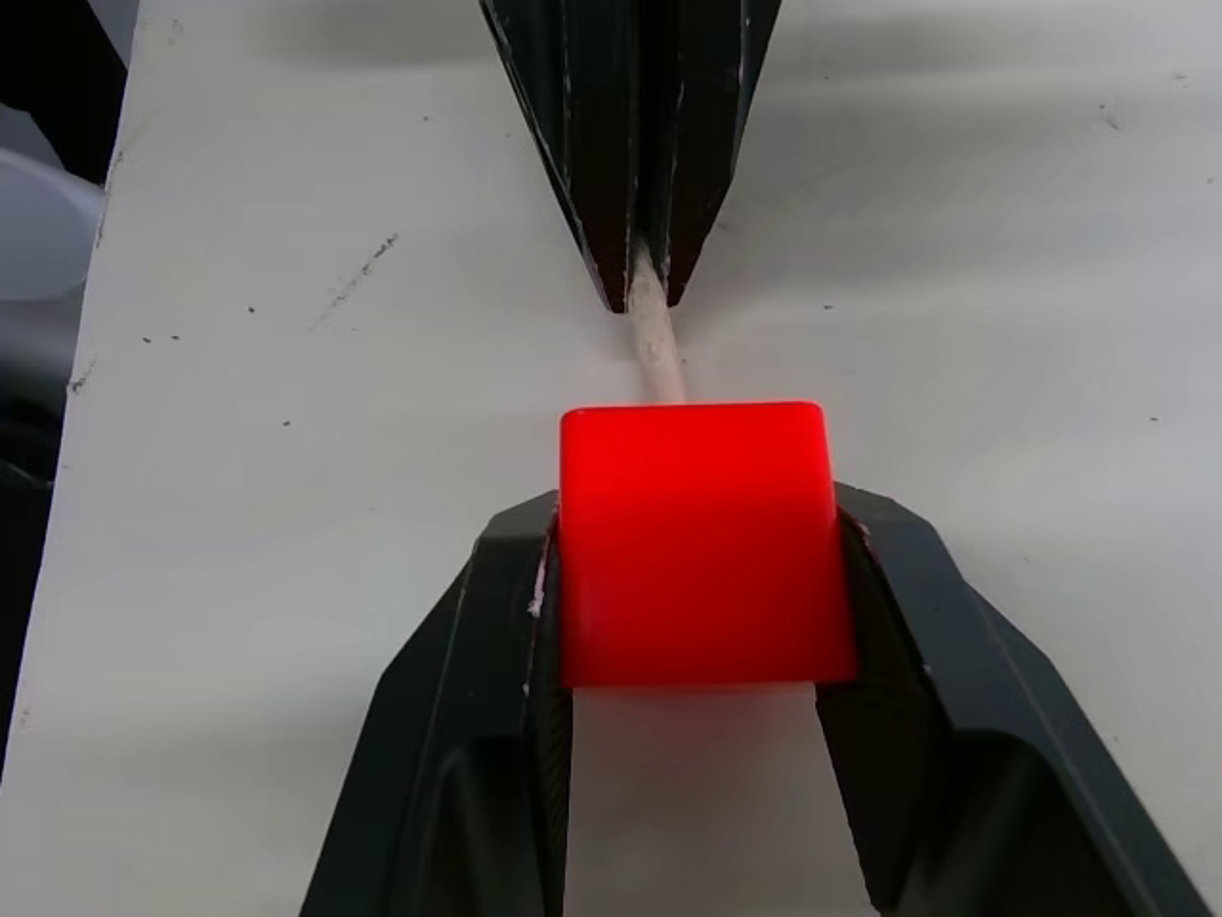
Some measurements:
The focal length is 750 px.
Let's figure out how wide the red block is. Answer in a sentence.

It's about 1.1 in across.

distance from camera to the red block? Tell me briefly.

Close to 3.0 in.

